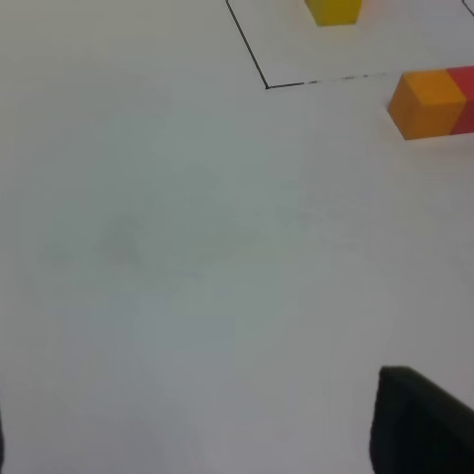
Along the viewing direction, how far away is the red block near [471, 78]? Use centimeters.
Looks like 47.8 cm.
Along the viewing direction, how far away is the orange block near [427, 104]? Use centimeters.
Looks like 46.2 cm.
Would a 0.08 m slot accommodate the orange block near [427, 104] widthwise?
yes
